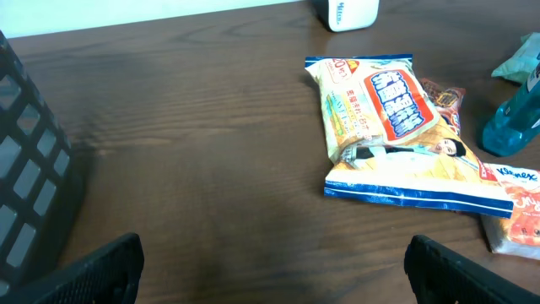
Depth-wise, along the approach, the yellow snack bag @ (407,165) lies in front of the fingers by 4.4 inches.
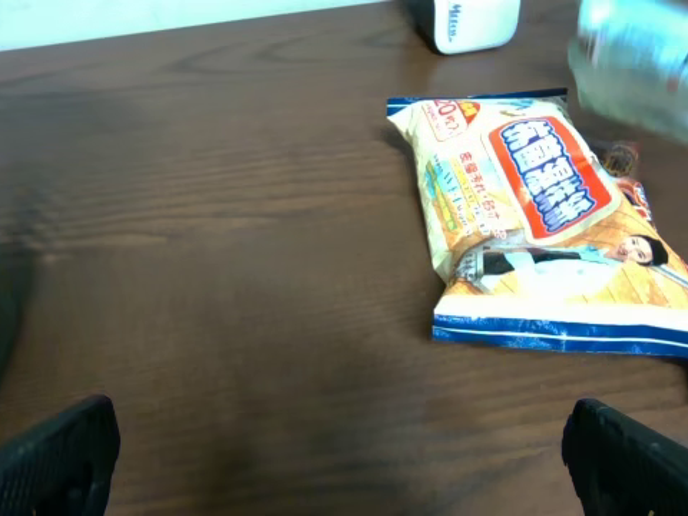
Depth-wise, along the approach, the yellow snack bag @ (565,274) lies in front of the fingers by 4.5 inches.
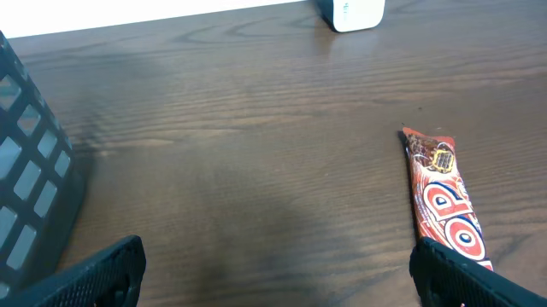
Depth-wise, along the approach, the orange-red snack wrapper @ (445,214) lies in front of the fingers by 4.1 inches.
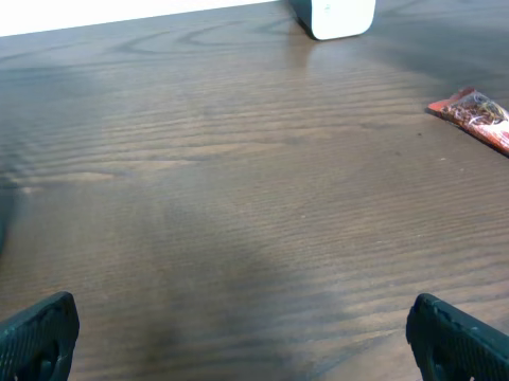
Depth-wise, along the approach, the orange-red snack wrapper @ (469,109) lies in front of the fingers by 10.5 inches.
